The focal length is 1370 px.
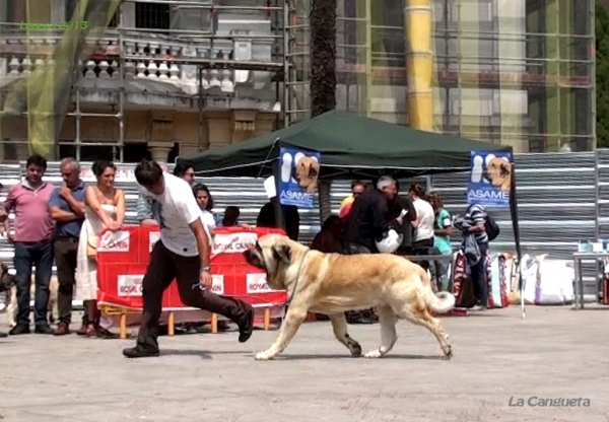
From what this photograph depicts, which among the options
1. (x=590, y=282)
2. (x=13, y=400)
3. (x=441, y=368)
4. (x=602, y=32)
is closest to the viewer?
(x=13, y=400)

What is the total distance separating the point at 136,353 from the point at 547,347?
12.8ft

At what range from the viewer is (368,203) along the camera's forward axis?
52.6ft

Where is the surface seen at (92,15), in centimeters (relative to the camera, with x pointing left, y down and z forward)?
(362, -334, 2344)

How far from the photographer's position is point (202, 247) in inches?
445

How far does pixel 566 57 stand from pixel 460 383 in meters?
17.9

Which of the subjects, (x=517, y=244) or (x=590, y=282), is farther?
(x=590, y=282)

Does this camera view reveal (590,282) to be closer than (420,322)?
No

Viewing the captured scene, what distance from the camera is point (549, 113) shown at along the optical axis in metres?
26.7

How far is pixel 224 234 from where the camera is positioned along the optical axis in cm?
1493

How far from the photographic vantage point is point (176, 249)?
11.6 metres

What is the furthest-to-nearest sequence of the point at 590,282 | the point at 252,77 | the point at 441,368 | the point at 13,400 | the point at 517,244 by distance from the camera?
1. the point at 252,77
2. the point at 590,282
3. the point at 517,244
4. the point at 441,368
5. the point at 13,400

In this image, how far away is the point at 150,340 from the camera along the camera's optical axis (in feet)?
38.7

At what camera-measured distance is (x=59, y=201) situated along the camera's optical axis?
1439 cm

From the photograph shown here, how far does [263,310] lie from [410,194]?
15.4ft

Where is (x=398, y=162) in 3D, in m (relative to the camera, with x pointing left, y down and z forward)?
(-1.11, -0.57, 16.14)

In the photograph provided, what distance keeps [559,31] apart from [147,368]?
17715 mm

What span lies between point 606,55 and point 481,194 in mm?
28387

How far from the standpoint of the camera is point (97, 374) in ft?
34.9

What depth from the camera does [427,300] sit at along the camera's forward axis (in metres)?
11.7

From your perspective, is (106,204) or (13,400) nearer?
(13,400)

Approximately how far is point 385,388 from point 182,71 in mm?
16807

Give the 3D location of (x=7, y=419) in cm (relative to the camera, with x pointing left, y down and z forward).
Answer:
(182, 128, 838)
